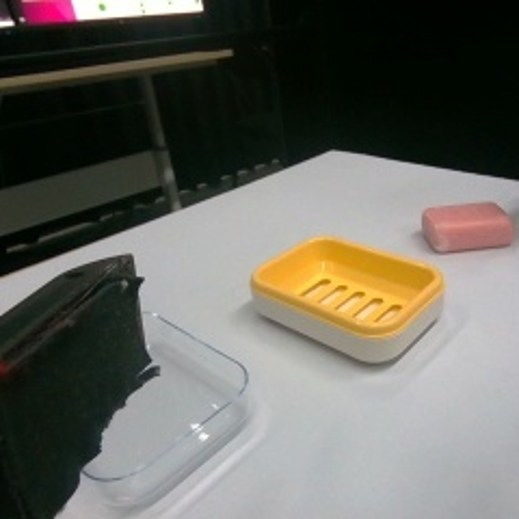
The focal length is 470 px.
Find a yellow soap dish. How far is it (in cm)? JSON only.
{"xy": [342, 290], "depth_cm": 38.0}
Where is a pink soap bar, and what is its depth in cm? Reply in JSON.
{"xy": [470, 225], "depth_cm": 43.0}
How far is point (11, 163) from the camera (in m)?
1.975
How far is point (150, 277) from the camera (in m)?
0.442
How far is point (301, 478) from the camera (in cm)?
23.9
